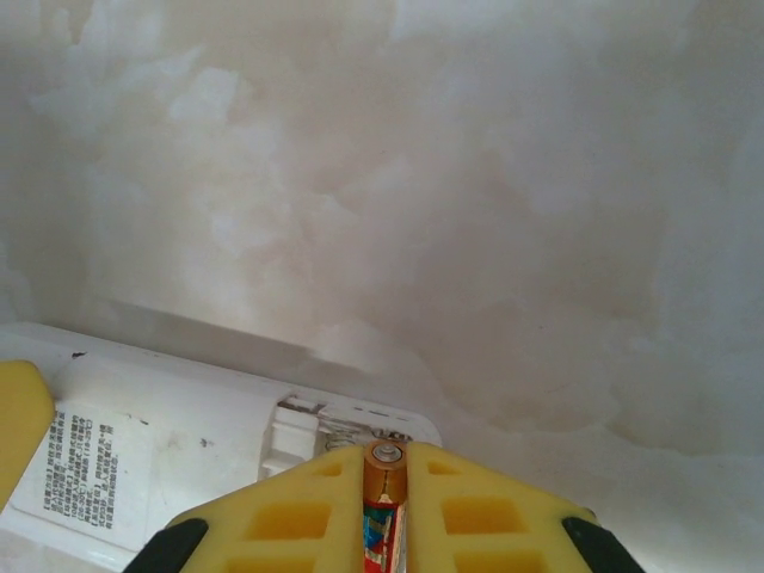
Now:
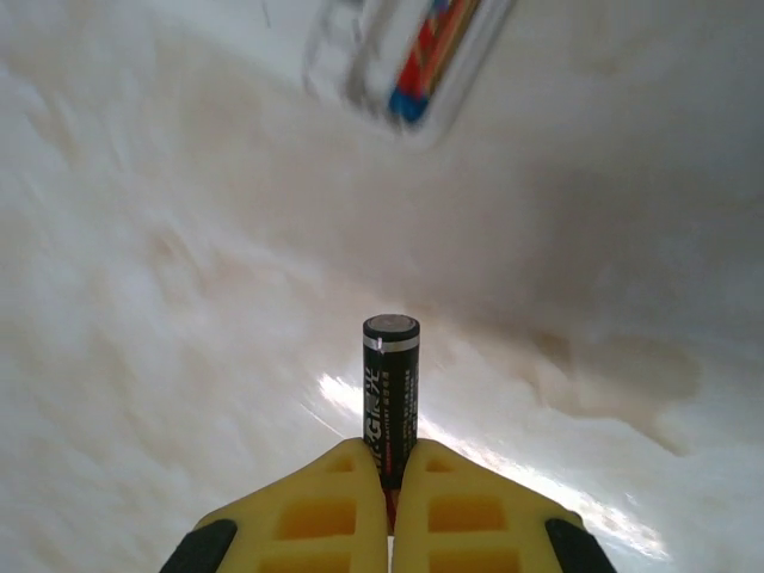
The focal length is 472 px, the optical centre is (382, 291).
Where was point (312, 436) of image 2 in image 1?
out of view
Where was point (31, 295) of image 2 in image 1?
out of view
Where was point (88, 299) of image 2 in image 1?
out of view
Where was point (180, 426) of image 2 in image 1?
out of view
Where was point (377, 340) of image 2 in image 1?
moved
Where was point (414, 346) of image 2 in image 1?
moved
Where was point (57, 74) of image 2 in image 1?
out of view
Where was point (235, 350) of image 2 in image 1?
out of view
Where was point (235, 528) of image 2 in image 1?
on the gripper
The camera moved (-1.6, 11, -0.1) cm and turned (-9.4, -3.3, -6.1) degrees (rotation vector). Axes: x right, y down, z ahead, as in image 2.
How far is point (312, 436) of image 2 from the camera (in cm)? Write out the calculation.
Same point in image 1: out of view, so can't triangulate
Depth by eye ~ 15.4 cm
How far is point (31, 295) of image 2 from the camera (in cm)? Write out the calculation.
Same point in image 1: out of view, so can't triangulate
Depth by eye ~ 19.2 cm
